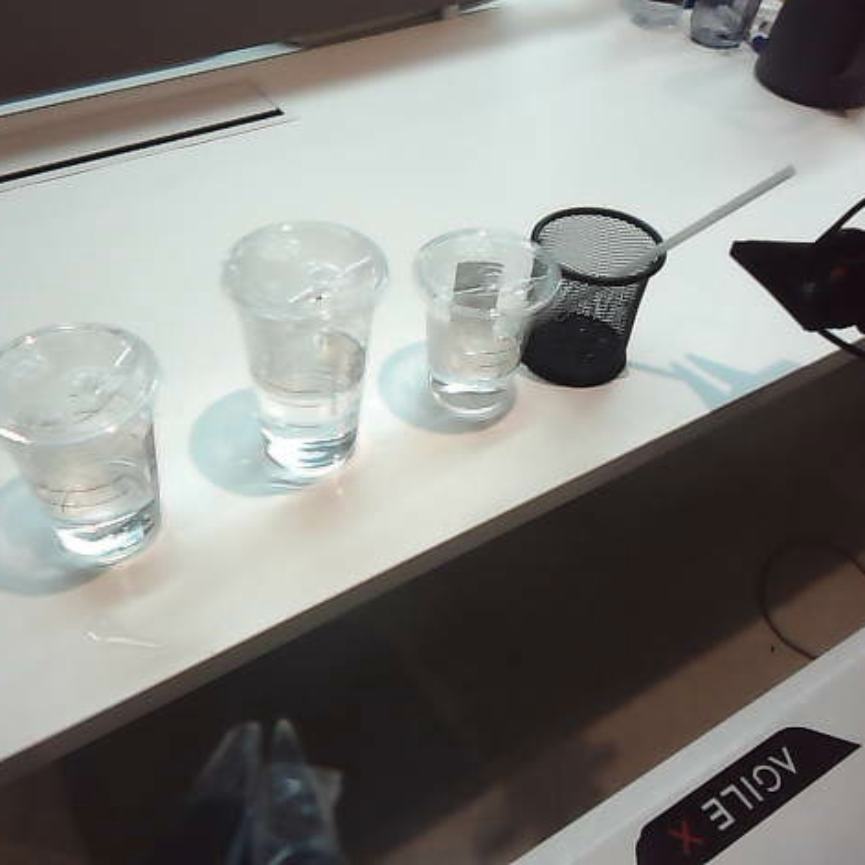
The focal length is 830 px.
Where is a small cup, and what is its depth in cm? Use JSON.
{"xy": [63, 395], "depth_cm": 43.6}
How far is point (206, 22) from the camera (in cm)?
95.9
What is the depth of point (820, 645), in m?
1.290
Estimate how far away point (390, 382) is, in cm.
62.6
